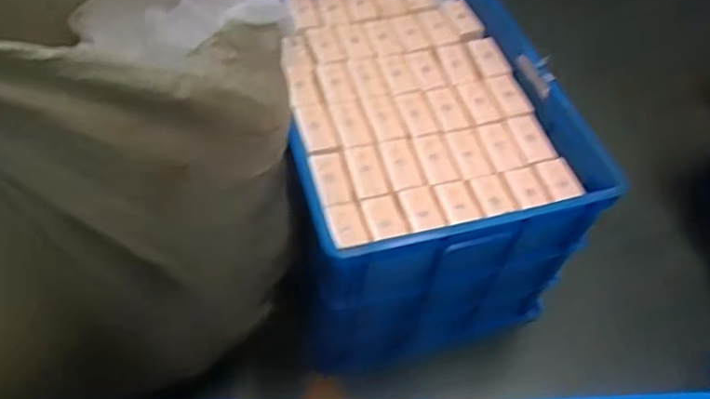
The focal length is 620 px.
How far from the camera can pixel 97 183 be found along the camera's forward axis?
29.19 inches

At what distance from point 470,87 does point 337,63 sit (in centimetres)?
28.5

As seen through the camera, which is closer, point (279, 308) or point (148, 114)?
point (148, 114)

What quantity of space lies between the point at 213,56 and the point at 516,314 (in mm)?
886

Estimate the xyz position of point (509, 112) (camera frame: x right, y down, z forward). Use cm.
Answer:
(31.6, -17.9, 125.8)

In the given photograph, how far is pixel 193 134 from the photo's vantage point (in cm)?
82.5

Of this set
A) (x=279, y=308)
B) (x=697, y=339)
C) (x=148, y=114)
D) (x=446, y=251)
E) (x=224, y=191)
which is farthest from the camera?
(x=697, y=339)

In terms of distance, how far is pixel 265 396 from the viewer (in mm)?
1276

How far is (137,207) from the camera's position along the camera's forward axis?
2.630 feet

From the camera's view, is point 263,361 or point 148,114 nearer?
point 148,114

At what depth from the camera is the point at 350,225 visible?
1032 mm

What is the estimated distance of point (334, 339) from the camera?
1243 mm

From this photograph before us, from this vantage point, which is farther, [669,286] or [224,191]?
[669,286]

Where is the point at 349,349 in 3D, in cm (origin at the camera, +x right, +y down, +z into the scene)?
(-1.1, 30.4, 126.4)

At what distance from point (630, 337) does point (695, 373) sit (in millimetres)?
164

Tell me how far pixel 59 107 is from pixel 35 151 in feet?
0.182

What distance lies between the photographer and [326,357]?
1.270 metres

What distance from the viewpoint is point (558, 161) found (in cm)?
117.1

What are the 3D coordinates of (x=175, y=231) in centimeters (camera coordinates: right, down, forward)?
(-25.1, 4.4, 87.4)

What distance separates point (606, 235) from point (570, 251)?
0.521 m

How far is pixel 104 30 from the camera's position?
0.981m

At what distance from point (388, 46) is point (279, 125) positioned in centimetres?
46.5

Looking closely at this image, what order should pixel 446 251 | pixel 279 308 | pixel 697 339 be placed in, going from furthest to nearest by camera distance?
1. pixel 697 339
2. pixel 279 308
3. pixel 446 251
